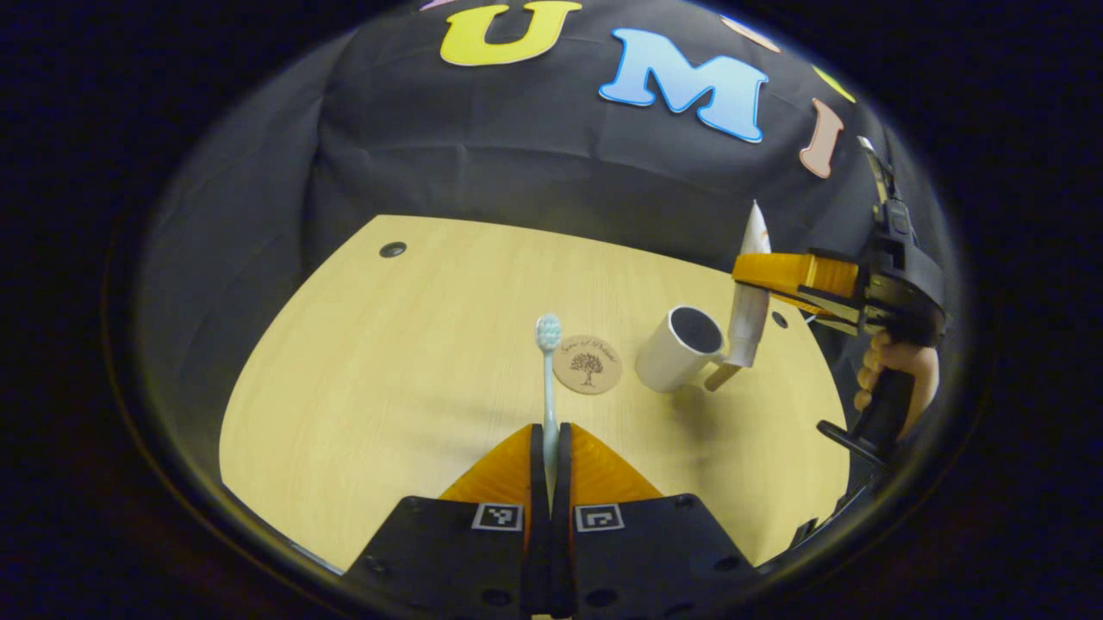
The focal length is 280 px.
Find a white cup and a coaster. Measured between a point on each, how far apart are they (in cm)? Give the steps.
White cup: pixel (683, 345), depth ≈ 29.6 cm
Coaster: pixel (588, 364), depth ≈ 37.8 cm
Difference in the image plane ≈ 11.0 cm
Depth difference = 37.8 − 29.6 = 8.2 cm
Distance = √(difference in the image plane² + depth difference²) = √(11.0² + 8.2²) = 13.7 cm
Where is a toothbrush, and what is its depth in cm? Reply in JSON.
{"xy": [549, 328], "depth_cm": 15.7}
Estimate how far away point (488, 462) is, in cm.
9.9
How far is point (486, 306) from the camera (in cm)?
42.7
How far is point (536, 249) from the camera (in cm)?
56.3
